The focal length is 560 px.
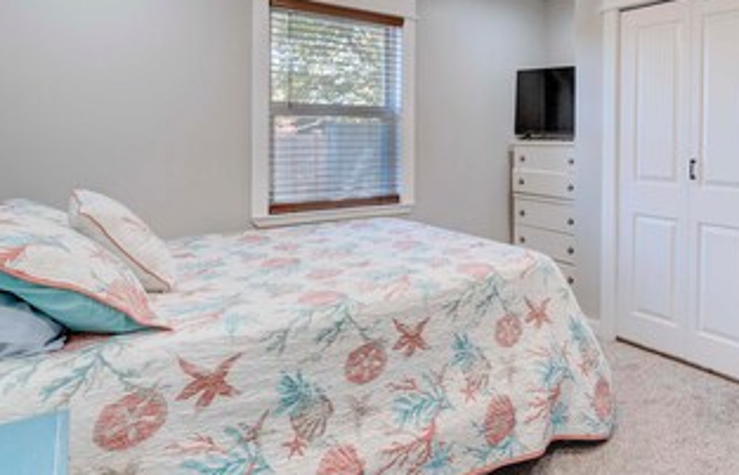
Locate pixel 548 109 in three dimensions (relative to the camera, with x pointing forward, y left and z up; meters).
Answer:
(3.84, -1.34, 0.94)

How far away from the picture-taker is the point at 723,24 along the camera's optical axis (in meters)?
2.34

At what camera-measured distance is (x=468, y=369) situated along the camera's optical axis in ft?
6.48

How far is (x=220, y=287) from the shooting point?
2.11 meters

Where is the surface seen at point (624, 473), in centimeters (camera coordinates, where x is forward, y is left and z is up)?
(204, -96, -86)

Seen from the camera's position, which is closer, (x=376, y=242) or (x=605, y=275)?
(x=376, y=242)

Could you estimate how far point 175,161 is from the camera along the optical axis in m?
3.17

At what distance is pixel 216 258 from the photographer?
2574 millimetres

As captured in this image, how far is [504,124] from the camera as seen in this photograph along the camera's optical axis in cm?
411

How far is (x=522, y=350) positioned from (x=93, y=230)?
1503 mm

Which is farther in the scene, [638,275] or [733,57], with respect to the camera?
[638,275]

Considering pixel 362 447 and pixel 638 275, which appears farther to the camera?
pixel 638 275

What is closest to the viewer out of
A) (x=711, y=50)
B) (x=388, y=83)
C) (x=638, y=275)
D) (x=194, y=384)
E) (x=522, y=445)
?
(x=194, y=384)

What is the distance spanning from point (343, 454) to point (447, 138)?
8.53 ft

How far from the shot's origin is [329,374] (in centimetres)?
176

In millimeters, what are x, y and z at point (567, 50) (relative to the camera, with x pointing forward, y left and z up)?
(4078, -1603, 1496)

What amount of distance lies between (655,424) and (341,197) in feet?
7.20

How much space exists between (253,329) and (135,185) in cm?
174

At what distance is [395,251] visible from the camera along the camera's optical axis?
2.46 m

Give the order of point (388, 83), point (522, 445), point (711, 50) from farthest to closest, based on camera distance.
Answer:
point (388, 83) > point (711, 50) > point (522, 445)

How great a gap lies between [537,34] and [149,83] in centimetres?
282

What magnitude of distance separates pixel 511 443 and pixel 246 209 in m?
2.02

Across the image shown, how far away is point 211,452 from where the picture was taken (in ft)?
5.27
